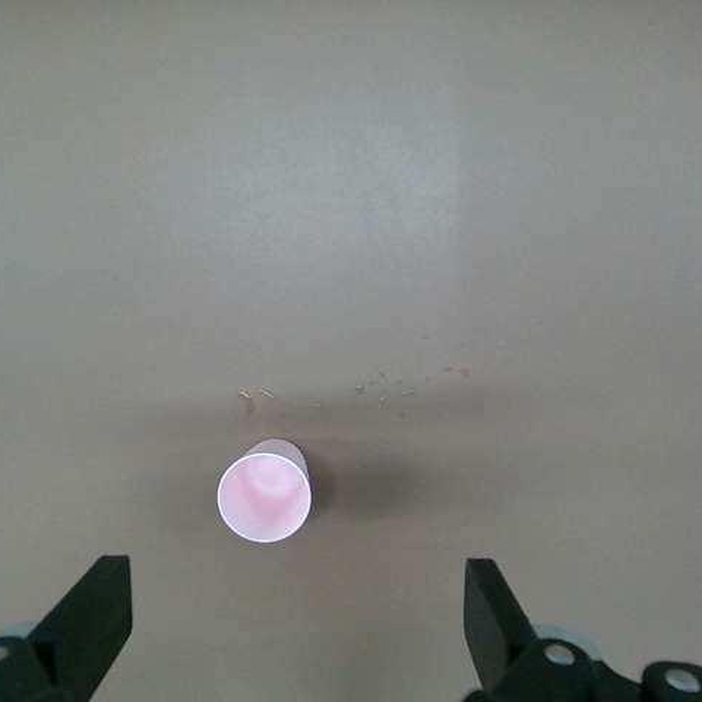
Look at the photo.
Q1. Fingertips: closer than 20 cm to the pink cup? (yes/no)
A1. No.

